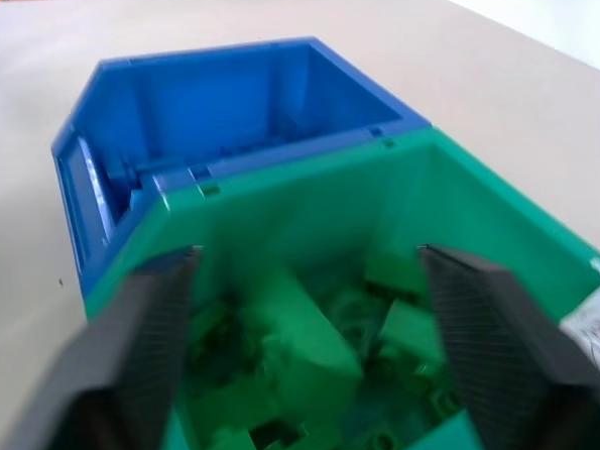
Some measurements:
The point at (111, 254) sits 15.7 cm from the camera.
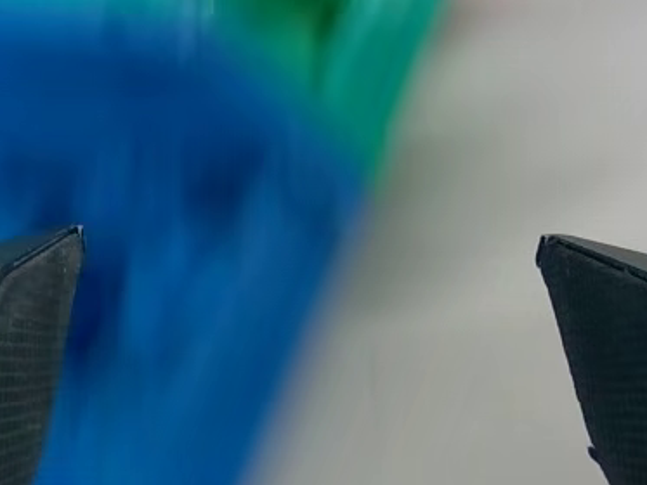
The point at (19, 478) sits 7.4 cm from the camera.
